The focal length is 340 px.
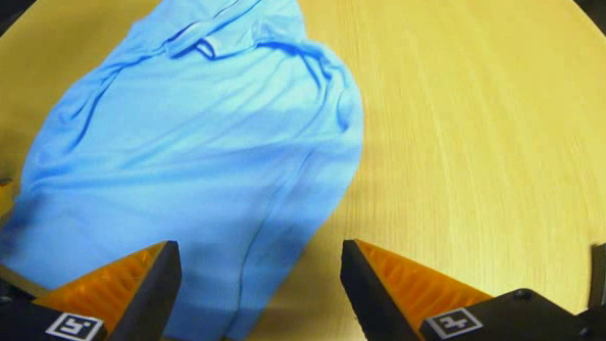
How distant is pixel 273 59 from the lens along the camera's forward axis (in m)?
0.30

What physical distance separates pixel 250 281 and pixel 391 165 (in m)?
0.14

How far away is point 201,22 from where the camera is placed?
0.31m

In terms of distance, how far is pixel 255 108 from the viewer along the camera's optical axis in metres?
0.27

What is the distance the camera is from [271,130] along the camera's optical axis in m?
0.26

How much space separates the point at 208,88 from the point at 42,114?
219 mm

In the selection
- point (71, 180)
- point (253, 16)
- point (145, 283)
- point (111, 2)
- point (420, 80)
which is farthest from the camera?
point (111, 2)

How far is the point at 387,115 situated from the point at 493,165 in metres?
0.11

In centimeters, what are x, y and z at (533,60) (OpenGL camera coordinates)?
(27.7, 12.3, -29.7)

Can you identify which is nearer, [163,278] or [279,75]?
[163,278]

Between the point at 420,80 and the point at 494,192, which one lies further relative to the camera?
the point at 420,80

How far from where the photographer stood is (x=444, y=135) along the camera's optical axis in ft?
0.85

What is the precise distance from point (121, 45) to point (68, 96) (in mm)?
95

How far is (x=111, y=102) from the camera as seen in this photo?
11.21 inches

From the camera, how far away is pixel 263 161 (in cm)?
24.7

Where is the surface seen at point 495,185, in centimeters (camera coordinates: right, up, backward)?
(15.5, -2.2, -23.3)

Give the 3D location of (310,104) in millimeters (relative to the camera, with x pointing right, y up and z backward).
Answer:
(7, 63, -274)

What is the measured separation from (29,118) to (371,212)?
392 mm

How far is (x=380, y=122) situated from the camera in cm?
27.0

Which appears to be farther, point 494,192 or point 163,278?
point 494,192

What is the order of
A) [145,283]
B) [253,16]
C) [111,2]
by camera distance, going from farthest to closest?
[111,2] > [253,16] > [145,283]

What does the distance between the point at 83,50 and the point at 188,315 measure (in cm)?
40.3

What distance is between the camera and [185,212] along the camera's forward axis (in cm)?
23.1
